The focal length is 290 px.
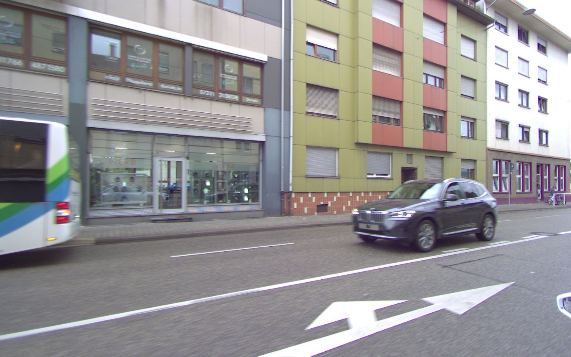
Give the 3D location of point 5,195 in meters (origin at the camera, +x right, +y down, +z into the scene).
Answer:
(-5.08, 0.26, 5.28)

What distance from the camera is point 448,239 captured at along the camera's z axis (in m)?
7.77

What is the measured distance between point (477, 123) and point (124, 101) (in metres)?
24.2

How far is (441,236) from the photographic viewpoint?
278 inches

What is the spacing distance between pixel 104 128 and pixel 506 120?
2968cm

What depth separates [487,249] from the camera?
662cm

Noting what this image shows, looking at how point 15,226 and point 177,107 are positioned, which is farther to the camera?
point 177,107

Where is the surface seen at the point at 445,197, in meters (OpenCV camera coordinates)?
(3.93, 0.40, 7.31)

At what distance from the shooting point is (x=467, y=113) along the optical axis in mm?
22137

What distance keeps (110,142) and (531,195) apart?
126 feet

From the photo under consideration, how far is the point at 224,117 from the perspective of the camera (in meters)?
12.6

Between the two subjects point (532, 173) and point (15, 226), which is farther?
point (532, 173)

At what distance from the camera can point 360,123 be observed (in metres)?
16.2

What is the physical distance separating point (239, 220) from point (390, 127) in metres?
10.9

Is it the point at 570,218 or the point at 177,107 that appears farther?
the point at 570,218

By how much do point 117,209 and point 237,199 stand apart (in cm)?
476

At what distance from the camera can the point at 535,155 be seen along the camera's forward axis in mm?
28176

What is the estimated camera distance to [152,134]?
11446mm

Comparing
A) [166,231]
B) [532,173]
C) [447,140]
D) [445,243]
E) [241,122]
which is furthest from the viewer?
[532,173]

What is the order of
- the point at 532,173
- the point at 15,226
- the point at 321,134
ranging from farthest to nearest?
the point at 532,173
the point at 321,134
the point at 15,226

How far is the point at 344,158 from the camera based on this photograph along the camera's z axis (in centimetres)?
1604

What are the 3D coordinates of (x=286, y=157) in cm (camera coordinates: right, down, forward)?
(-7, -108, 1410)

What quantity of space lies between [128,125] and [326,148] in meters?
9.26
